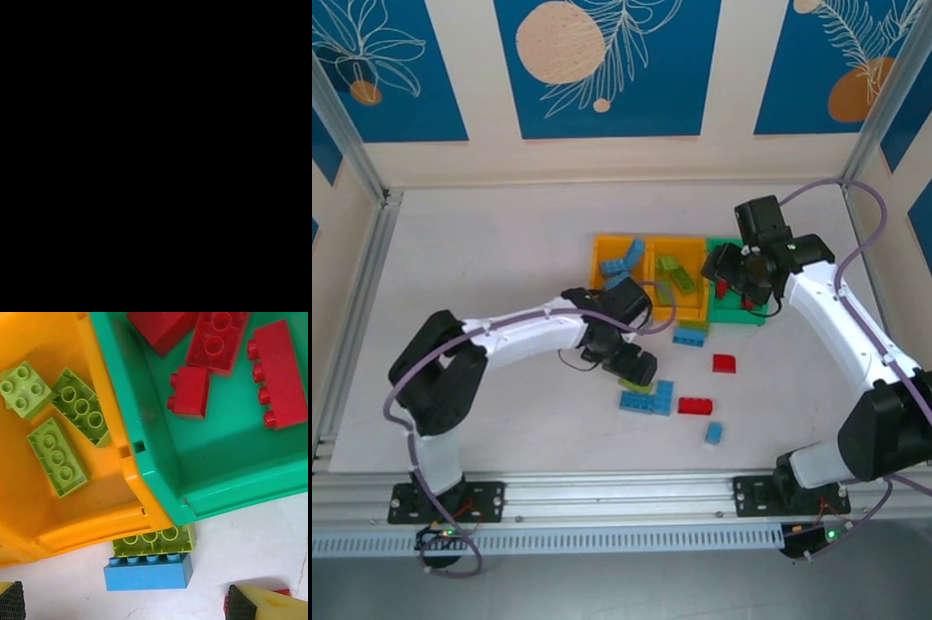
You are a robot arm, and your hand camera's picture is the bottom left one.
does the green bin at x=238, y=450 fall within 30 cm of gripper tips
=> Yep
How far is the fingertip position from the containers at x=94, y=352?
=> approx 0.151 m
